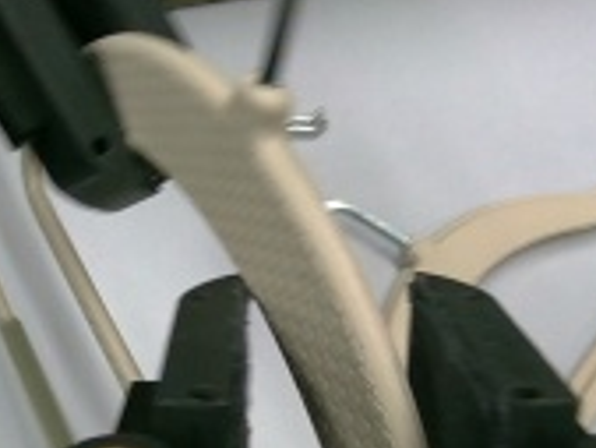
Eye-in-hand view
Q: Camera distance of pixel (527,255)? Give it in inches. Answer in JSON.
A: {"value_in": 10.6}
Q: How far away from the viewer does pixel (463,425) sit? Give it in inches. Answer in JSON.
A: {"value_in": 3.2}
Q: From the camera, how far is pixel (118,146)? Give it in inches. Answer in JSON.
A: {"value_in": 5.0}
